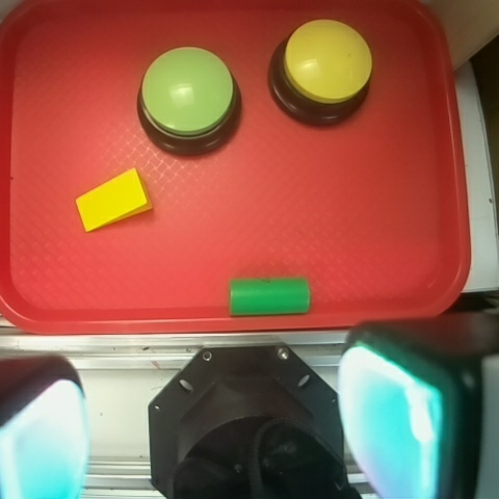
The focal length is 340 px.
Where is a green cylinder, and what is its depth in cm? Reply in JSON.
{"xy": [269, 295], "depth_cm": 26.7}
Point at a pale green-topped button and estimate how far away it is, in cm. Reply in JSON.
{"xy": [189, 98], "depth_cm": 25.8}
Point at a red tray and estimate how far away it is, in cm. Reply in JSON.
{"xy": [369, 217], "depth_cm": 29.6}
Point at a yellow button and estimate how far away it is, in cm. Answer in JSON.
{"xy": [323, 66], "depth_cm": 26.0}
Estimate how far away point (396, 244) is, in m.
0.295
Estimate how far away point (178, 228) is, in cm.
29.3
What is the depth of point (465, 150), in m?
0.303
